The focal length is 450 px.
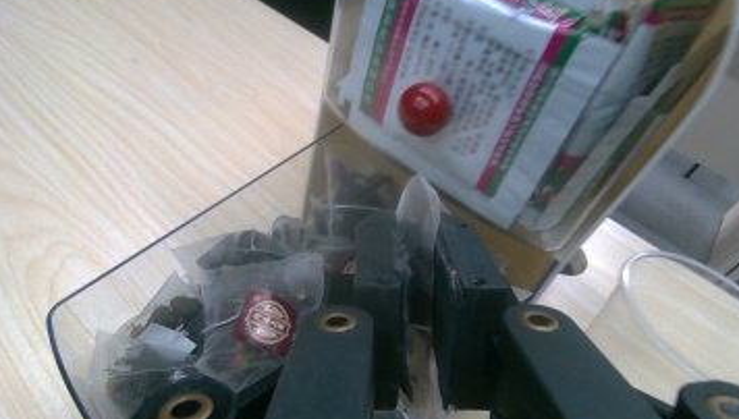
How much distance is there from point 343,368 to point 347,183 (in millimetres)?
153

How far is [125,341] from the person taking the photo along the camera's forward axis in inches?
6.64

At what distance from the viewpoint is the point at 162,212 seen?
0.27 metres

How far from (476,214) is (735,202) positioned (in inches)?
86.20

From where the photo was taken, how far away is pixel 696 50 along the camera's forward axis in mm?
120

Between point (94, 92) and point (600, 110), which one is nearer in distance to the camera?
point (600, 110)

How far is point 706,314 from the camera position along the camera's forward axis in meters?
0.20

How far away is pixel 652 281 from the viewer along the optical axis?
0.20m

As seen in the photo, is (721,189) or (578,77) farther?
(721,189)

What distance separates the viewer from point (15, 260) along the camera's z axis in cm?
22.5

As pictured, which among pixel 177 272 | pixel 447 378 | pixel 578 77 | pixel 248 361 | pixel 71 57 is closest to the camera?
pixel 447 378

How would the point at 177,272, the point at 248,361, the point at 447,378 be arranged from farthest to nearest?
the point at 177,272 > the point at 248,361 > the point at 447,378

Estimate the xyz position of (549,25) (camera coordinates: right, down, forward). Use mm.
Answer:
(49, -50, 124)

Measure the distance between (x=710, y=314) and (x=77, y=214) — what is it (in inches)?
12.72

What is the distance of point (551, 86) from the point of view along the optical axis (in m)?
0.13

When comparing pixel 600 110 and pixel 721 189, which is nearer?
pixel 600 110

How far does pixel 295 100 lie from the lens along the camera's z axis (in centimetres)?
39.9

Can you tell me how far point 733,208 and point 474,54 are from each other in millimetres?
1992

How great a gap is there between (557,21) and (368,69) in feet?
0.21

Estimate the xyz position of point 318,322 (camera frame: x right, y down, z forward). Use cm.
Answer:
(-0.8, 1.8, 7.0)

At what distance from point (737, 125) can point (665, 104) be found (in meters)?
1.42

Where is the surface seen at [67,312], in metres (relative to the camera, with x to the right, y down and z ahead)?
(-0.102, 0.035, 0.151)

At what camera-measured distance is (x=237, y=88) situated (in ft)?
1.28
